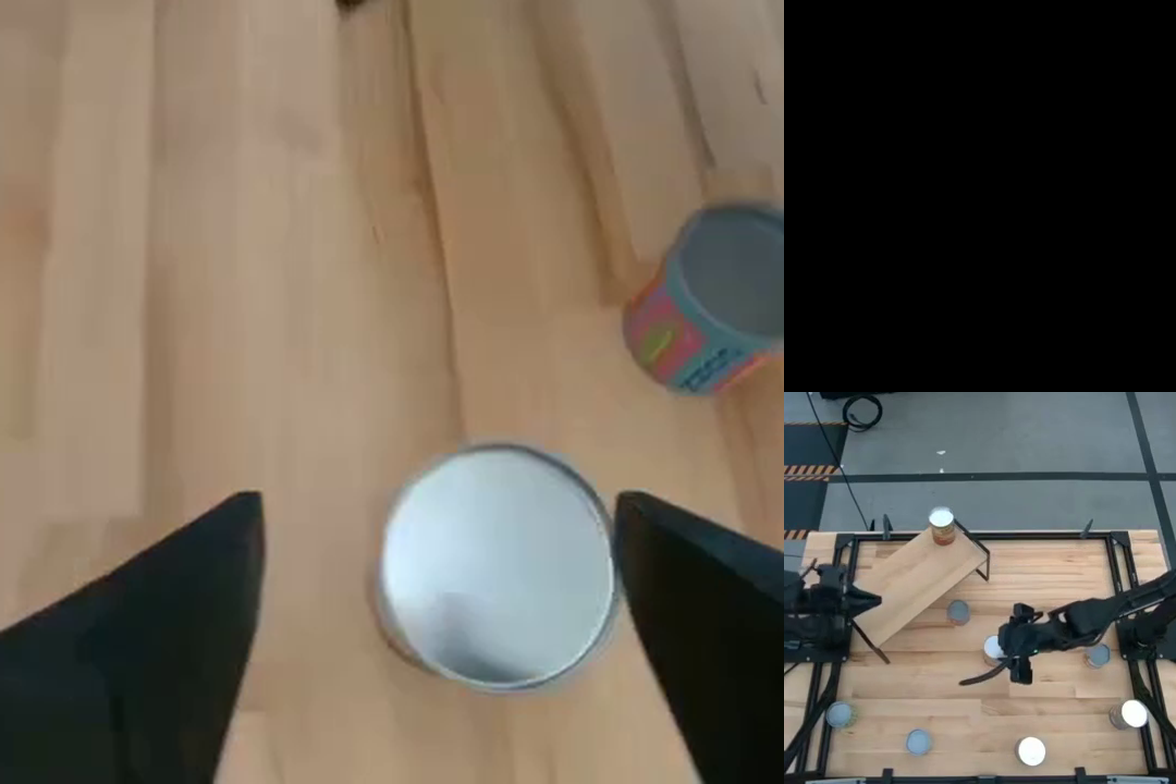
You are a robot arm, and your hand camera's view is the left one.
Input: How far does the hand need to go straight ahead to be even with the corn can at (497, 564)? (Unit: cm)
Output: 7.0
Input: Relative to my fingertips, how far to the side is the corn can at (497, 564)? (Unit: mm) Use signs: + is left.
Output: -21
